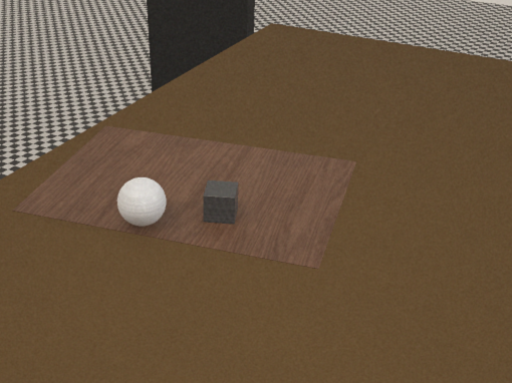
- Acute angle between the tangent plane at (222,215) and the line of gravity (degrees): 0
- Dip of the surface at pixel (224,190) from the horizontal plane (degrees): 0
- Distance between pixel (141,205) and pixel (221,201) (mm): 94
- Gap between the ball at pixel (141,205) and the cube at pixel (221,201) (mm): 43
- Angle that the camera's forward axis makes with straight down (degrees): 60
